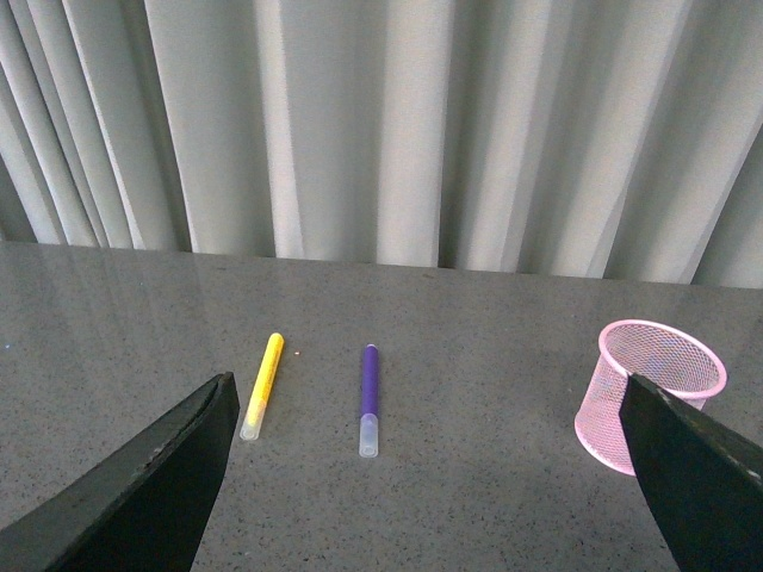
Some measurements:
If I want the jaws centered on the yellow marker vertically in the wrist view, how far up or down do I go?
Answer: Target offset 23.2 centimetres down.
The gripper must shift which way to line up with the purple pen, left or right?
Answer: left
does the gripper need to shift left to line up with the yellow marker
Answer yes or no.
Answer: Yes.
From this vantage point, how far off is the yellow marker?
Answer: Estimated at 41.0 centimetres.
